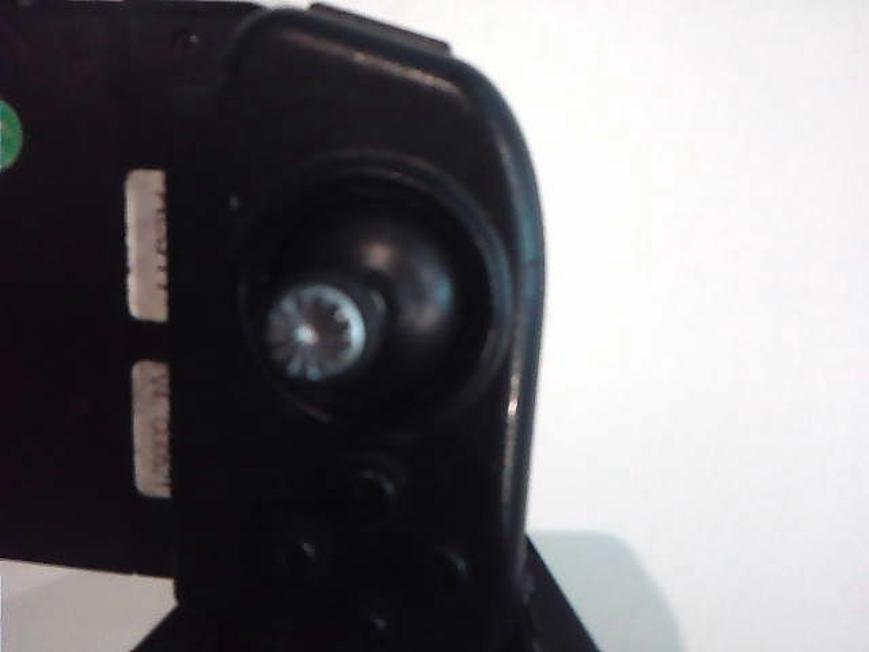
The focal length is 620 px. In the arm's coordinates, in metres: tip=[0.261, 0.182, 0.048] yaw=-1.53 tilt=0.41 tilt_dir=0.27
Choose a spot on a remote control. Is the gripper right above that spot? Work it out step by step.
Remote control: at (202, 450)
Spot straight below the gripper: (384, 564)
Error right in the picture: about -0.020 m
Error up in the picture: about 0.024 m
Picture right, in the arm's axes = (cos(yaw), sin(yaw)) = (cos(-1.53), sin(-1.53)) = (0.041, -0.999)
Picture up, in the arm's axes = (-sin(yaw), cos(yaw)) = (0.999, 0.041)
Move = error right * picture right + error up * picture up = -0.020 * (0.041, -0.999) + 0.024 * (0.999, 0.041) = (0.023, 0.021) m
Goal = tip + move = (0.261, 0.182) + (0.023, 0.021) = (0.284, 0.203) m
Distance to move = sqrt(0.023^2 + 0.021^2) = 0.031 m
Lined up (within 0.02 m)? 0.031 >= 0.02, so no
